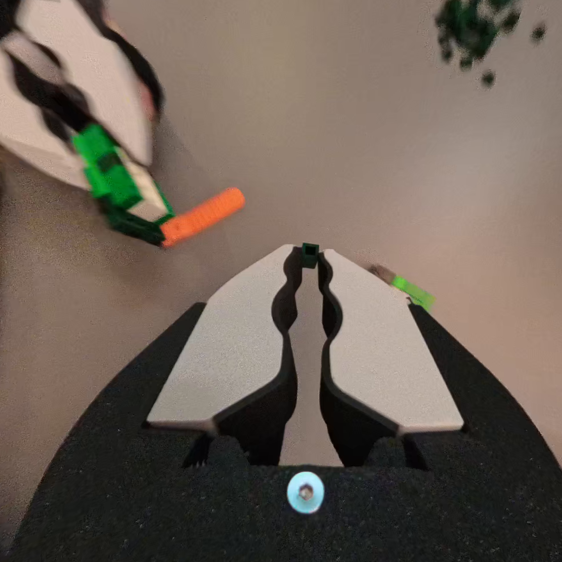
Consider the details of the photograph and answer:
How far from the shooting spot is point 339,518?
4.7 centimetres

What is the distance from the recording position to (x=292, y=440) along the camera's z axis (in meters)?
0.240

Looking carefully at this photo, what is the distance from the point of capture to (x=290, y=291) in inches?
3.97

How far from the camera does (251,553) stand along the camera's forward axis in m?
0.044

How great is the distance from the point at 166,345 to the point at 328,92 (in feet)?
0.796

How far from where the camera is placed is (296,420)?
9.45 inches

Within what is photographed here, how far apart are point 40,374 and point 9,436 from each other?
5.2 cm

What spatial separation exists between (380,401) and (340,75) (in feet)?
0.860

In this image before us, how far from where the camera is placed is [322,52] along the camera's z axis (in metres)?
0.247

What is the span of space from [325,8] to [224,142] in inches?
5.32

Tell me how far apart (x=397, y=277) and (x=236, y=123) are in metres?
0.175

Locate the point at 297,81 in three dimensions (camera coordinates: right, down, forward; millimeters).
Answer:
(14, -160, 249)

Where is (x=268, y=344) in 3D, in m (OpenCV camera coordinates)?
(-0.003, 0.016, 0.081)

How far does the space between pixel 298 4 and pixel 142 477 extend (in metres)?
0.325

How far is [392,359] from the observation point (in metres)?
0.075

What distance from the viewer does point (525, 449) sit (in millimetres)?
56

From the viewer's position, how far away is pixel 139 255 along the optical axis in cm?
26.2

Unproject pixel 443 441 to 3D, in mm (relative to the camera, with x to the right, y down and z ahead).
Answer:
(31, 31, 58)
